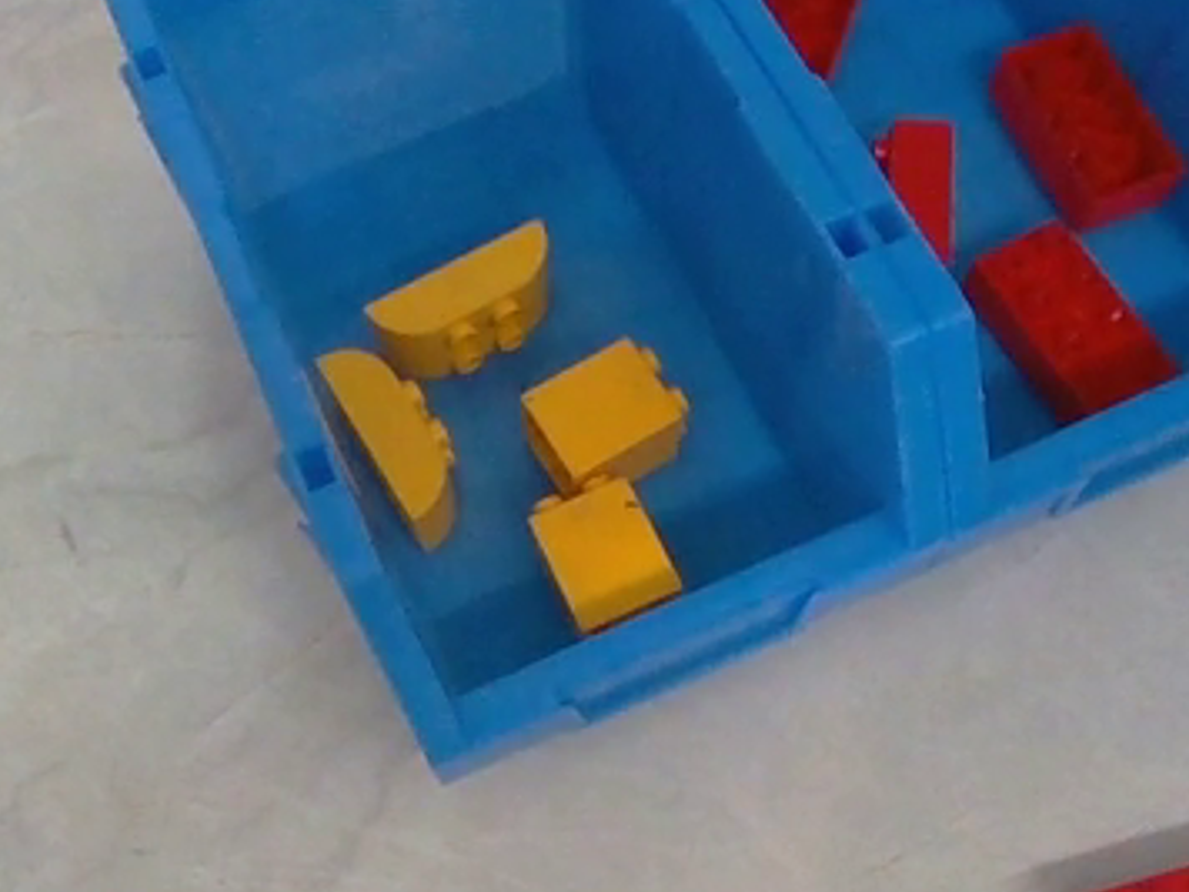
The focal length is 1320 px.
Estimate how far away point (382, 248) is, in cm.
46.0
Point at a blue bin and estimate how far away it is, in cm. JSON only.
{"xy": [462, 45], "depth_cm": 44.2}
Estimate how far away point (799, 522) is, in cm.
40.9
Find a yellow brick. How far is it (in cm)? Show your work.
Pixel: (606, 415)
Endpoints: (538, 460), (666, 388)
Apparent size = √((666 − 538)² + (460 − 388)²) = 147 px
True size ≈ 4.4 cm
Distance from the camera = focal length × true size / apparent size = 1320 × 4.4 / 147 = 39.5 cm
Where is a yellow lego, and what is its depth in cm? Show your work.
Pixel: (596, 539)
Endpoints: (552, 576), (654, 525)
Apparent size = √((654 − 552)² + (576 − 525)²) = 114 px
True size ≈ 3.3 cm
Distance from the camera = focal length × true size / apparent size = 1320 × 3.3 / 114 = 38.2 cm
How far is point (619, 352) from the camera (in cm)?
40.2
